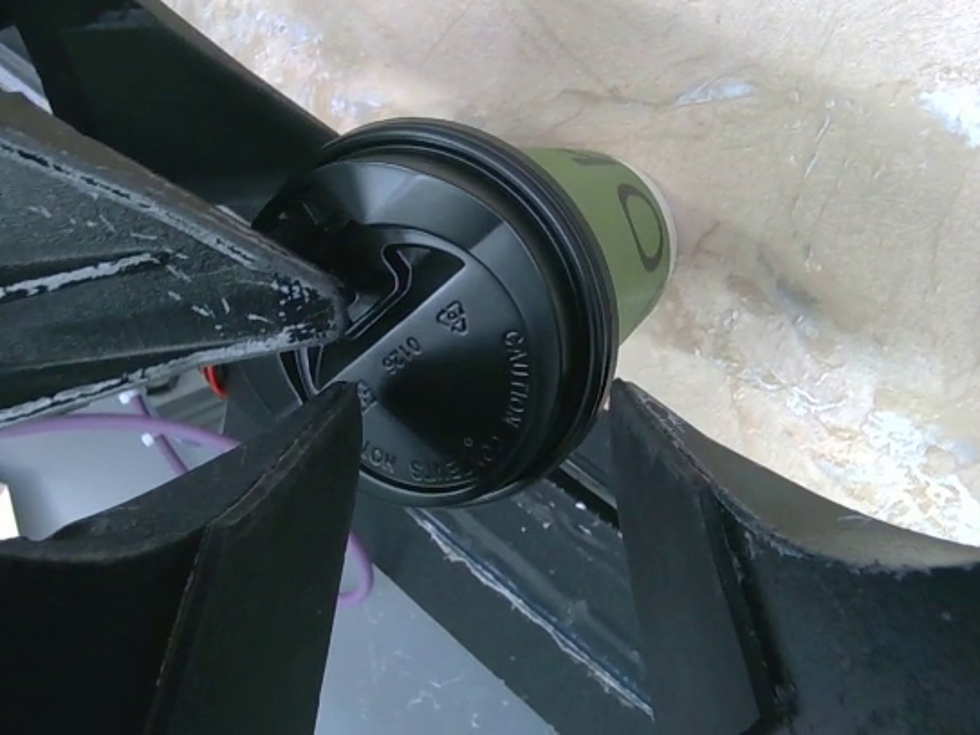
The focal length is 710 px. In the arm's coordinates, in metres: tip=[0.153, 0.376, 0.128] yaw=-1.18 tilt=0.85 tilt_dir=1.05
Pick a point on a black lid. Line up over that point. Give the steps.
Black lid: at (477, 351)
Going straight down, the gripper lands at: (482, 398)
Offset right in the picture ≈ 0.004 m
Offset up in the picture ≈ 0.012 m
Picture right, in the arm's axes = (cos(yaw), sin(yaw)) = (cos(-1.18), sin(-1.18)) = (0.381, -0.925)
Picture up, in the arm's axes = (-sin(yaw), cos(yaw)) = (0.925, 0.381)
Move = offset right * picture right + offset up * picture up = 0.004 * (0.381, -0.925) + 0.012 * (0.925, 0.381) = (0.013, 0.001) m
Goal = tip + move = (0.153, 0.376) + (0.013, 0.001) = (0.166, 0.377) m
Length of the move = sqrt(0.013^2 + 0.001^2) = 0.013 m
Lined up before moving (within 0.02 m)? 0.013 < 0.02, so yes
